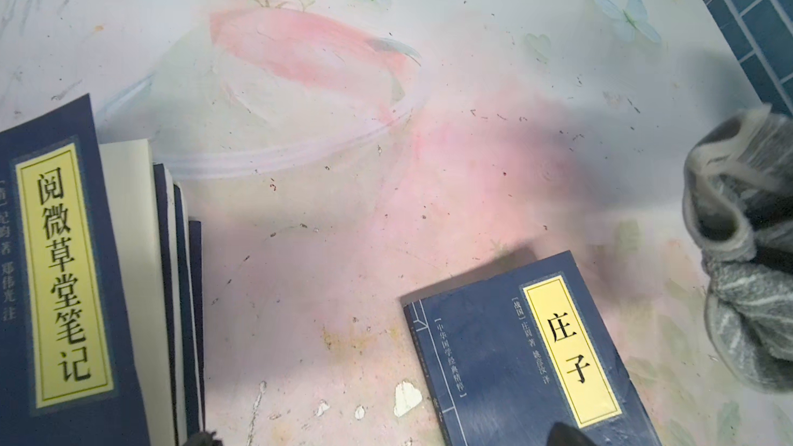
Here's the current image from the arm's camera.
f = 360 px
From the middle of the image, which direction, left or right, should a sideways sweep go so that it reaches the border having never met the grey cloth @ (759, 159)?
left
After a top-bottom mirror of this image, would the grey cloth @ (759, 159) sit in the right or left half?
right
If the book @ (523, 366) were knocked straight sideways toward the farther of the photo's left and right edges, which edge would it head for, left or right?
left
Suppose the image is mirrored across its horizontal midline. Is the book then left or right of centre?
right
